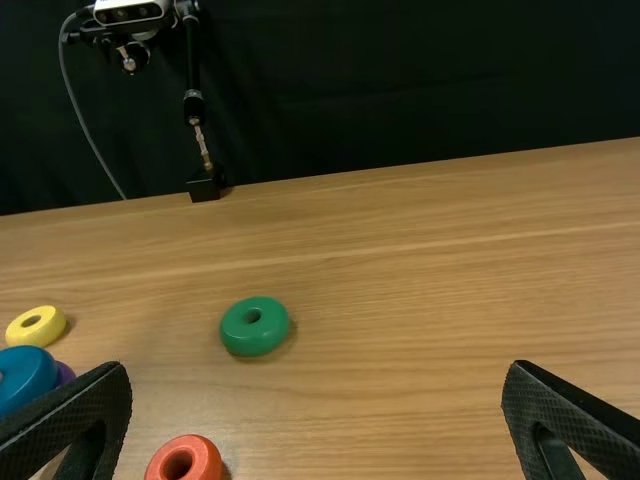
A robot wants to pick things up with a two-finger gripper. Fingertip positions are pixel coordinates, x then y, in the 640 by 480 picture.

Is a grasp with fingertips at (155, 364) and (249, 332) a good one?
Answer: No

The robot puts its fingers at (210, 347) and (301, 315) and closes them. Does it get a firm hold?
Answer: Yes

